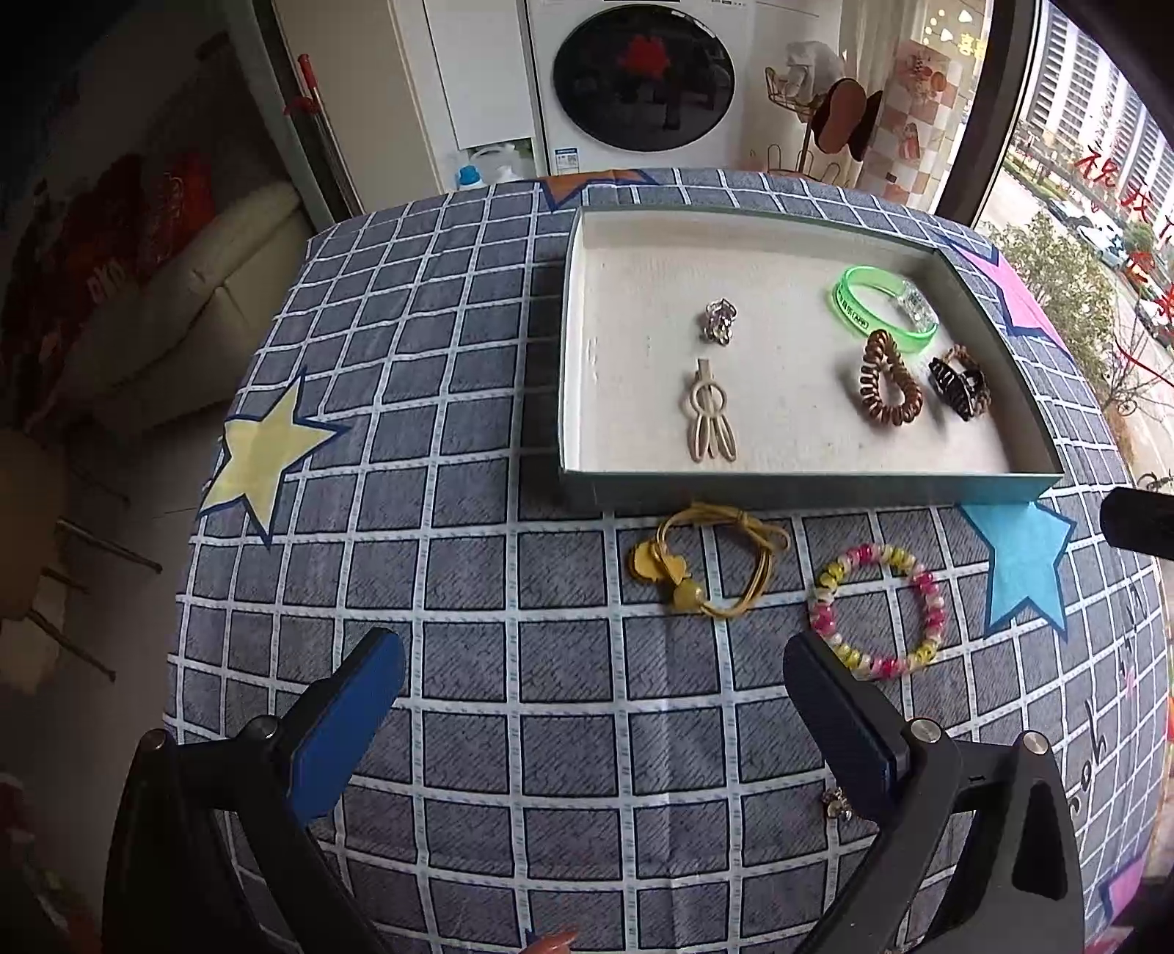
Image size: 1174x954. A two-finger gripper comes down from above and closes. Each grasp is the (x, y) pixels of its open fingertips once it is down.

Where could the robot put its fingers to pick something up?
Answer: [[830, 349], [933, 436]]

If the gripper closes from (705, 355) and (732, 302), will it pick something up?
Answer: Yes

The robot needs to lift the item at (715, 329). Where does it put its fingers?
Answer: [[686, 318], [751, 335]]

